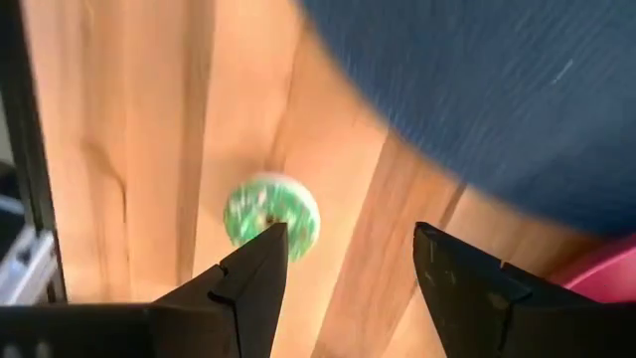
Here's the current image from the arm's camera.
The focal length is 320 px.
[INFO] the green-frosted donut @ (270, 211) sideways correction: Left by 3.3 cm
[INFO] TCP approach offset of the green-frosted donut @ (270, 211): 3.2 cm
